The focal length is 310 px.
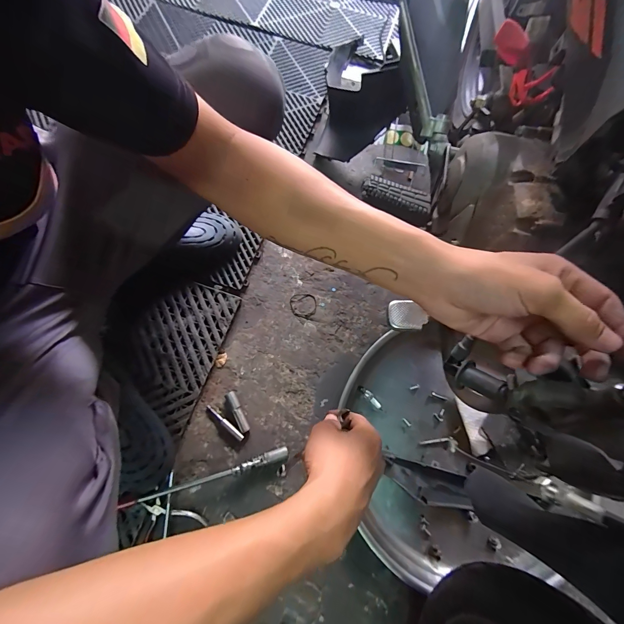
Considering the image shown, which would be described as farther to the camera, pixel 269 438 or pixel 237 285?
pixel 237 285

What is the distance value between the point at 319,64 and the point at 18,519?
112.8cm

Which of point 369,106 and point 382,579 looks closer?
point 382,579

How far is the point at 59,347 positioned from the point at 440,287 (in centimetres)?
39.4

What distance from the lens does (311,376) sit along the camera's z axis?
636 millimetres

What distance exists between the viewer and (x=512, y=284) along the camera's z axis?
0.213 metres

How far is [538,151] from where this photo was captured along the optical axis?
0.352 meters

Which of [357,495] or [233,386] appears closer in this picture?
[357,495]

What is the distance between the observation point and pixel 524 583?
0.322 m

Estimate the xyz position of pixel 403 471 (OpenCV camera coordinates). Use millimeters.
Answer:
(169, 295, 580)

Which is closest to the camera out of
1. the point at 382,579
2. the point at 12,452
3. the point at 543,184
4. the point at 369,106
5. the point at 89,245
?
the point at 12,452

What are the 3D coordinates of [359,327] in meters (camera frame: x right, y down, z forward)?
(0.103, 0.033, 0.675)

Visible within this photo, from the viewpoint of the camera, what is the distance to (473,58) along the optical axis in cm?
69.4

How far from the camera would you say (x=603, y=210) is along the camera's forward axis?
25.6cm

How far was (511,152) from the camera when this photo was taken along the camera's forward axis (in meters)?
0.362

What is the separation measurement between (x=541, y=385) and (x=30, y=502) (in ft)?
1.270

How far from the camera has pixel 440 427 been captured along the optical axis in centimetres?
61.5

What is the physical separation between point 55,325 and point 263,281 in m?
0.389

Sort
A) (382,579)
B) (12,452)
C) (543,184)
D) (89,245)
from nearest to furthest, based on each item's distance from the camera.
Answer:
(12,452)
(543,184)
(89,245)
(382,579)

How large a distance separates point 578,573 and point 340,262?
0.304 meters

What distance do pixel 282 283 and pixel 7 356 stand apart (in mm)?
464

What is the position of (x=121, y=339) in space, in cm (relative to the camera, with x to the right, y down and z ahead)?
(-37.3, 5.5, 61.6)

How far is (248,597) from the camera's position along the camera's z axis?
190mm
